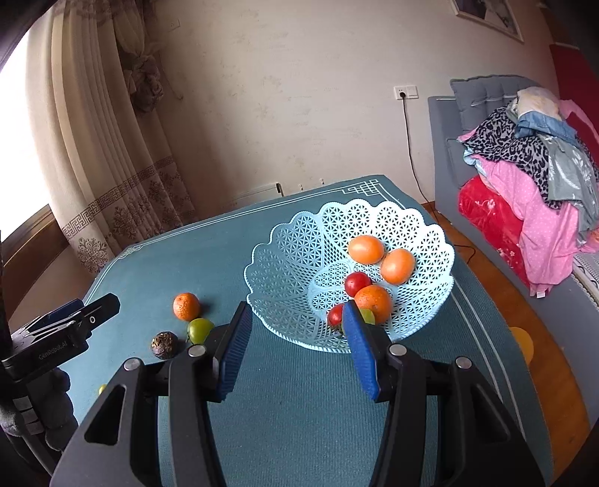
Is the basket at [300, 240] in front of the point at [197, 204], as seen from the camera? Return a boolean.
True

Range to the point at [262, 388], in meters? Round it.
0.19 meters.

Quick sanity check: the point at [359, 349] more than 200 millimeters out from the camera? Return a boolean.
False

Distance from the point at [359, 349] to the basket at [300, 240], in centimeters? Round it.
23 centimeters.

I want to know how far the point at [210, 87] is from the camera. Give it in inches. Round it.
42 inches.

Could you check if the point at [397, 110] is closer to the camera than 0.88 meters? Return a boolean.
False

